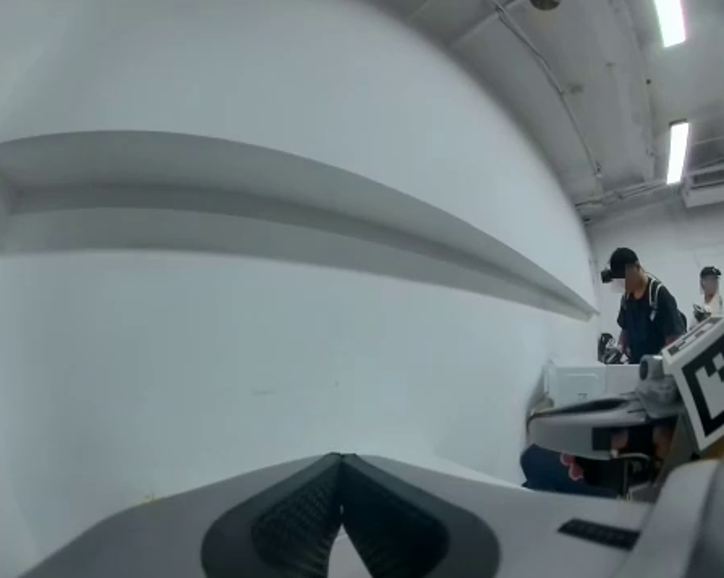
please estimate depth for the spot at pixel x=196, y=196
Measure in cm. Leave out the unit. Answer: 44.5
What's the depth of the spot at pixel x=499, y=331 in this frame? Measure in cm. Leave out the unit. Answer: 104.5
Let me check the distance from the spot at pixel x=528, y=360 to the spot at pixel x=143, y=222. Measure in cm. Leave out the unit. Answer: 169.7
